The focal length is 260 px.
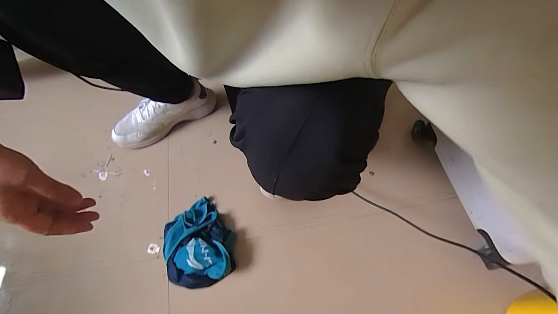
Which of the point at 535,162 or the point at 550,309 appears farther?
the point at 550,309

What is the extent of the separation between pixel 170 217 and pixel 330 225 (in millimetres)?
366

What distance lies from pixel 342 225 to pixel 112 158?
59.6 centimetres

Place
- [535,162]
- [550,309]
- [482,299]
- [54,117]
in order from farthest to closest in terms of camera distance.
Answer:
[54,117], [482,299], [550,309], [535,162]

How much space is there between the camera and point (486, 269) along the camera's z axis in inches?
20.84

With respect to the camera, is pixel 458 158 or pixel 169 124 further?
pixel 169 124

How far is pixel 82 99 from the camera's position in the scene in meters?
0.737

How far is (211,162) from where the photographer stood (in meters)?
0.675

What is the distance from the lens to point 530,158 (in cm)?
18.7

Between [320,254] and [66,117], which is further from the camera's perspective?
[66,117]

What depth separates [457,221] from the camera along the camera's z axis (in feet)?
1.852

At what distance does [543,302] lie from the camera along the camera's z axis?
0.459 meters

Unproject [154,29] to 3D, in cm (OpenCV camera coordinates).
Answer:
(-12.8, -13.1, 27.2)

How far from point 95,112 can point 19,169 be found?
21.84 inches

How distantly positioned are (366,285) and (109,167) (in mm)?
676

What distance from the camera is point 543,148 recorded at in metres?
0.180

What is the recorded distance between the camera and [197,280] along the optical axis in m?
0.519

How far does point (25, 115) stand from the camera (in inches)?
23.59

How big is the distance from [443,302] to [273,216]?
39.8 cm

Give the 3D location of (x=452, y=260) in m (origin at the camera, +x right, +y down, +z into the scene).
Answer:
(0.367, 0.219, 0.559)

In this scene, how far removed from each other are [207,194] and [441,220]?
0.534 meters

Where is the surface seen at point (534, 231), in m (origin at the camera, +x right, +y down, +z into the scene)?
(0.189, 0.055, 0.195)

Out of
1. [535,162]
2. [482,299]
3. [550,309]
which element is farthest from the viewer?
[482,299]
